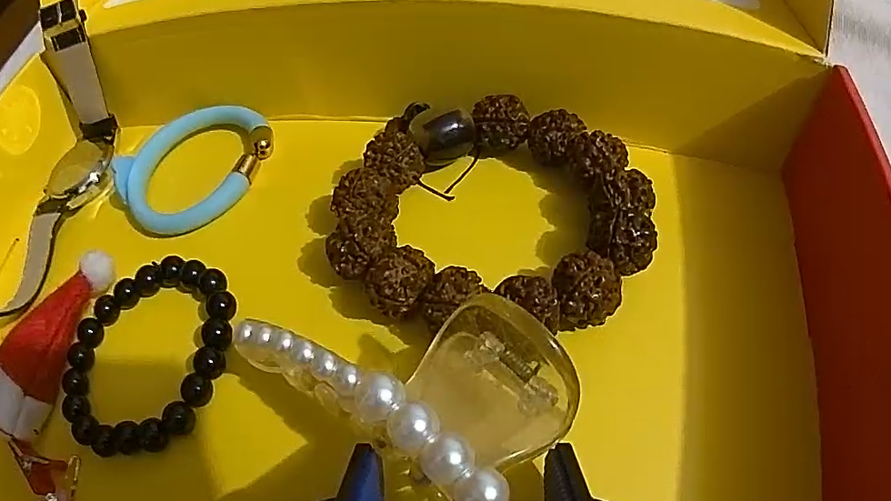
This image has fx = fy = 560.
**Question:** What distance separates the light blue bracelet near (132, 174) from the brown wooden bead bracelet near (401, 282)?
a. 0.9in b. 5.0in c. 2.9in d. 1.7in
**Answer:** b

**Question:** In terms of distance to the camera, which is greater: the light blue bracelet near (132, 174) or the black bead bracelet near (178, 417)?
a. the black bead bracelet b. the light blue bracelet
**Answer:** b

